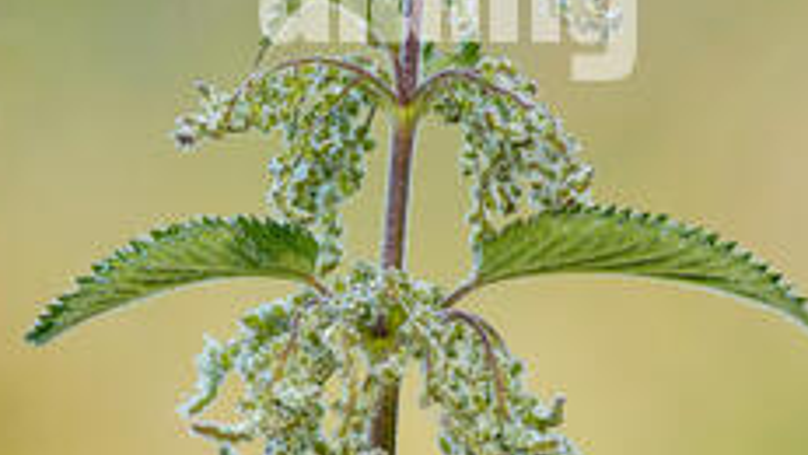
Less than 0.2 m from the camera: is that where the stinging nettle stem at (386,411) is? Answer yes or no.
no
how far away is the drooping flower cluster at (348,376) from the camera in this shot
about 0.341 m
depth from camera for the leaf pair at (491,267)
about 0.360 m
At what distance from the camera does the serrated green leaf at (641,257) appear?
about 0.353 m
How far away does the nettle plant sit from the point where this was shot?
about 0.342 m
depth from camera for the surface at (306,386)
about 0.332 m
